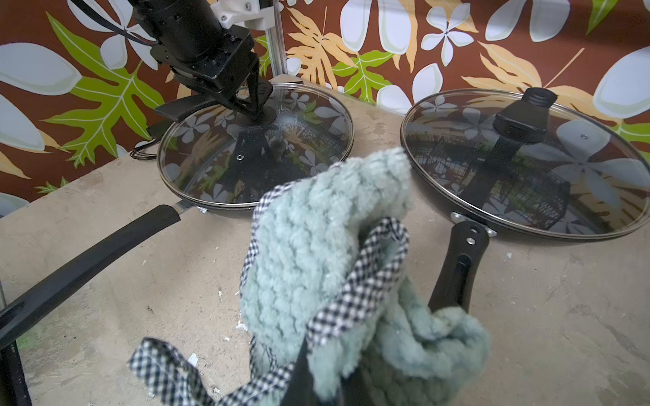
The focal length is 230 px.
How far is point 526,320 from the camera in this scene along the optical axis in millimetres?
270

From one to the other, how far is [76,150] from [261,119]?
1.440 ft

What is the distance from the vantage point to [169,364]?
8.2 centimetres

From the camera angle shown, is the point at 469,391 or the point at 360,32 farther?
the point at 360,32

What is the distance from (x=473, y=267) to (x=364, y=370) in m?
0.190

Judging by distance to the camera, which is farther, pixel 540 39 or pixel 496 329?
pixel 540 39

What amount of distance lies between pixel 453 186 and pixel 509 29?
1.045 ft

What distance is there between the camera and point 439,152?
330 mm

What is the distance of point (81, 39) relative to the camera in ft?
1.357

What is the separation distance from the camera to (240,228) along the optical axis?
1.207 ft

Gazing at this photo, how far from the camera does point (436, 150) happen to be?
1.092 ft

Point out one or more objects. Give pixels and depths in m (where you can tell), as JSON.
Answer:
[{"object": "pot lid", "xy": [211, 157]}, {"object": "tabletop", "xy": [527, 334], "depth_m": 0.262}, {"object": "cloth", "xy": [316, 246]}, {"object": "pan handle", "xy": [87, 260], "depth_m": 0.220}]

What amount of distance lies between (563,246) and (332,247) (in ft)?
1.406

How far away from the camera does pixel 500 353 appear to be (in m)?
0.251

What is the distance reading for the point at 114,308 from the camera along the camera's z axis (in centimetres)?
29.6

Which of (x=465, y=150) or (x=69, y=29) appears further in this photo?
(x=69, y=29)

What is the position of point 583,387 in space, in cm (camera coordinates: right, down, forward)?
(26.4, 17.5, 23.1)

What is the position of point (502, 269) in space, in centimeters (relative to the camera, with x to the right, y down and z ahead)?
(24.2, 8.5, 30.9)
